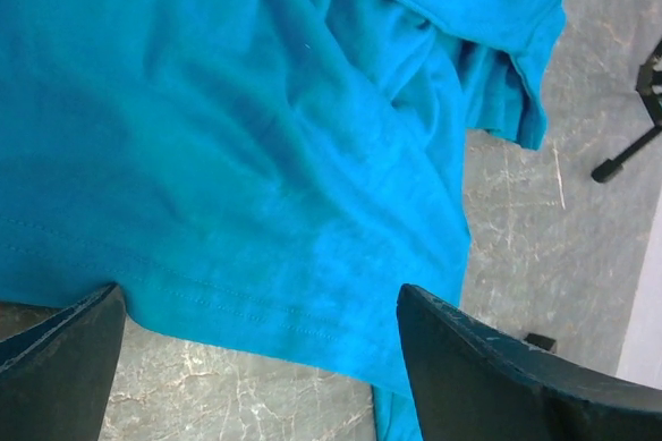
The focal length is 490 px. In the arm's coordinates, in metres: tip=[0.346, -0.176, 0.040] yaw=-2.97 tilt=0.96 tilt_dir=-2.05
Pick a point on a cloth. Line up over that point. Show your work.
Cloth: at (172, 130)
Spot straight below the gripper: (206, 280)
Offset right in the image ≈ -0.014 m
Offset up in the image ≈ 0.050 m
Image right, in the arm's axes = (cos(yaw), sin(yaw)) = (cos(-2.97), sin(-2.97)) = (-0.985, -0.171)
Image up, in the arm's axes = (-sin(yaw), cos(yaw)) = (0.171, -0.985)
Move = offset right · image right + offset up · image up = -0.014 · (-0.985, -0.171) + 0.050 · (0.171, -0.985) = (0.022, -0.047) m
Goal = tip + move = (0.346, -0.176) + (0.022, -0.047) = (0.368, -0.223) m
Length of the move = √(0.022² + (-0.047)²) = 0.052 m
Already lined up (within 0.02 m)? 0.052 ≥ 0.02, so no
